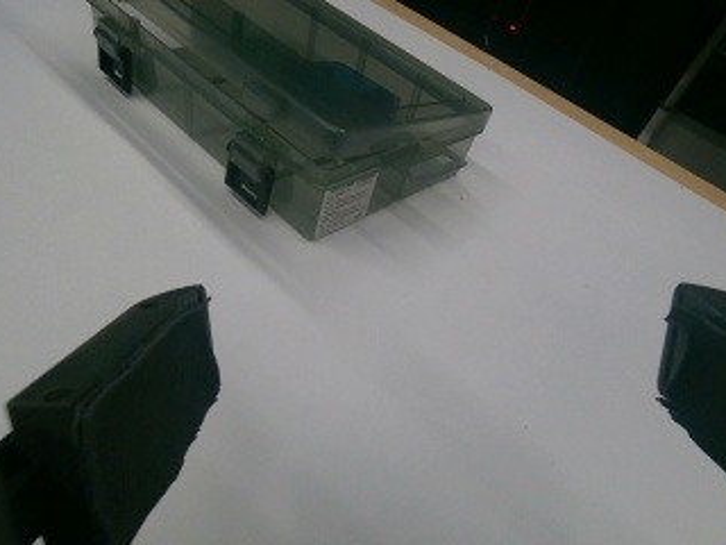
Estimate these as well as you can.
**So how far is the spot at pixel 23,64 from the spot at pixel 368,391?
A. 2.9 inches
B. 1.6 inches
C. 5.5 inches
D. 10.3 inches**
D.

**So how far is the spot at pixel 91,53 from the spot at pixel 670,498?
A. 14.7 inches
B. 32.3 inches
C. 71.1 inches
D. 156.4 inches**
A.

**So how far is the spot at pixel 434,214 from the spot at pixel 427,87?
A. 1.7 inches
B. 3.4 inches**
B.

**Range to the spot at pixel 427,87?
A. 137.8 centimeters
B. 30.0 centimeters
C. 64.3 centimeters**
B.

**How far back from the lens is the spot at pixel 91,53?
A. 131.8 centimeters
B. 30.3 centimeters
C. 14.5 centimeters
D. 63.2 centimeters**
B.

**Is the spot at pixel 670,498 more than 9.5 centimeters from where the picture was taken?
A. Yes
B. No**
A.

